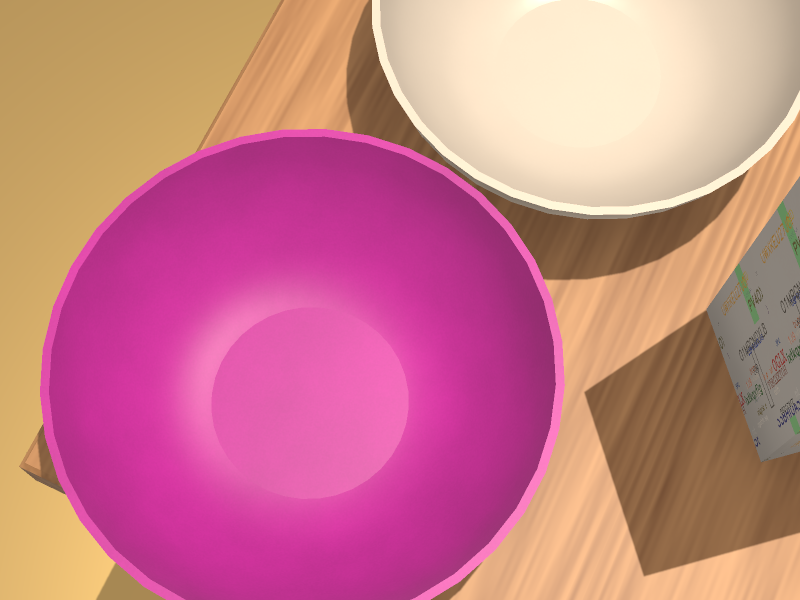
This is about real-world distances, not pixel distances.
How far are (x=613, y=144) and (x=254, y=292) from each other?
0.151 metres

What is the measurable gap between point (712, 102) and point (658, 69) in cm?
2.8

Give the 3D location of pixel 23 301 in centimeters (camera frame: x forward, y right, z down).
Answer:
(139.5, -37.4, 0.1)

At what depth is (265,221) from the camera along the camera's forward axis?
520 mm

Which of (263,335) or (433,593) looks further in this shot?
(263,335)

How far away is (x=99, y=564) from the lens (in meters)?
1.314

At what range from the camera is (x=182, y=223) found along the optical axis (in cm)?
50.9

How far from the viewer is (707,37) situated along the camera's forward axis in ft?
1.823

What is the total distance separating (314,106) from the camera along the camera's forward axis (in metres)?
0.557

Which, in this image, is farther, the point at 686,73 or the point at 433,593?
the point at 686,73

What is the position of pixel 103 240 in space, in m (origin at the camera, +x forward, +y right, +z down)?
(0.487, -0.103, -0.021)

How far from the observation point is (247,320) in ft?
1.720

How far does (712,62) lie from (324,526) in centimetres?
23.5

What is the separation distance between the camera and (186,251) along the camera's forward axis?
0.514 meters

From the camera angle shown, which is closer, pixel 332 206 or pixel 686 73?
pixel 332 206

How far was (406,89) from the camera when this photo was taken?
517 mm

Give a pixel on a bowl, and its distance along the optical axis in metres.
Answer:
(302,374), 0.518 metres

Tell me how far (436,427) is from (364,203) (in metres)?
0.086
